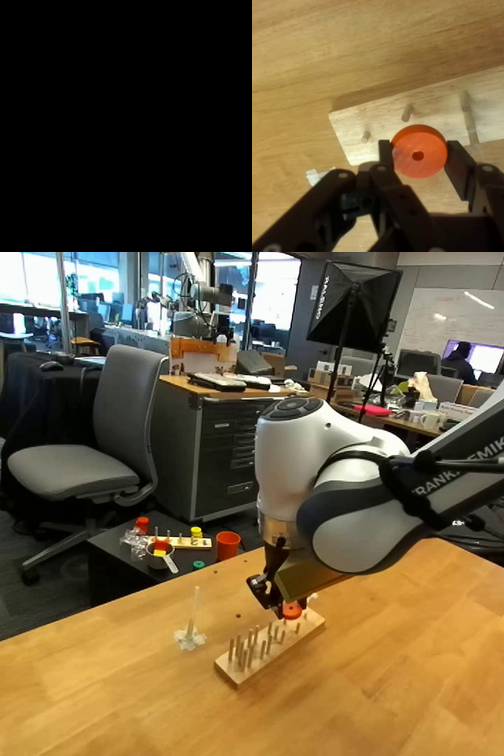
> distance camera the short pegs located at column 407, row 112
(Unit: cm) Number only.
19.4
> Kindly provide the distance between the short pegs located at column 407, row 112 and pixel column 300, row 37. (Unit: cm) Number only.
10.5
> Who is nearer to the camera, pixel column 371, row 189 or the board located at column 437, row 112?
pixel column 371, row 189
> Need depth of pixel column 486, row 129 from the camera. (Unit: cm) Number only.
19.2
> Depth estimate for pixel column 459, row 79, please. (Unit: cm) Number only.
17.9
